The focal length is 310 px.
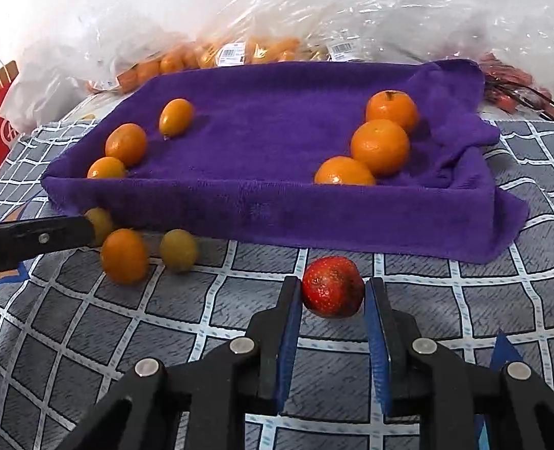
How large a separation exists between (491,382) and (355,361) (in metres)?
0.073

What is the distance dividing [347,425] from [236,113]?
11.18 inches

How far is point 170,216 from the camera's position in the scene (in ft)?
0.620

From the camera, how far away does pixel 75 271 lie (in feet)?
0.612

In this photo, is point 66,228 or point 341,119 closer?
point 66,228

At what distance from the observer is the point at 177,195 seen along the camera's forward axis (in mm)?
178

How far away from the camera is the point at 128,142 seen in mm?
246

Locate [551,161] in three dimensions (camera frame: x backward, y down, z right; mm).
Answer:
(-187, -52, 231)

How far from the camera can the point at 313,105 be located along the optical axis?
11.52 inches

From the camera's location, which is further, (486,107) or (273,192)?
(486,107)

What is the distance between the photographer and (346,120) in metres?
0.261

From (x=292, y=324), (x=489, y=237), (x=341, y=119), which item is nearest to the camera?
(x=292, y=324)

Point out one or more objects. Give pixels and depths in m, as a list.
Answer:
- red fruit [333,288]: 0.110 m
- purple towel [275,126]: 0.271 m

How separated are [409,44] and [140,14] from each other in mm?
389

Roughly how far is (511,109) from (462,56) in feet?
0.277

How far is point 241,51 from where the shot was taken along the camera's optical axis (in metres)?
0.386

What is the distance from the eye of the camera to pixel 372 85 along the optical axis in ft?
0.942

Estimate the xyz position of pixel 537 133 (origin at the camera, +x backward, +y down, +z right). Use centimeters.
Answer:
(-21.0, -8.5, 24.1)
